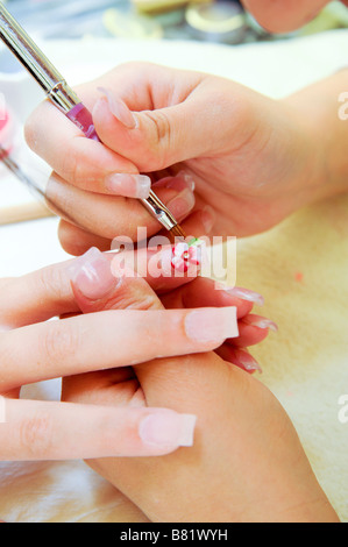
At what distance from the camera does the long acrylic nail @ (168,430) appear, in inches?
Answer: 10.0
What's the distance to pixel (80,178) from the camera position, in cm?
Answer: 28.8
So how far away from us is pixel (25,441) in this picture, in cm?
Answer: 25.8
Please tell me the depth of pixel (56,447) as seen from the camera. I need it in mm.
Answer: 257
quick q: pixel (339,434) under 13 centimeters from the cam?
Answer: no
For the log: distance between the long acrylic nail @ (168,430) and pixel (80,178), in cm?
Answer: 9.9
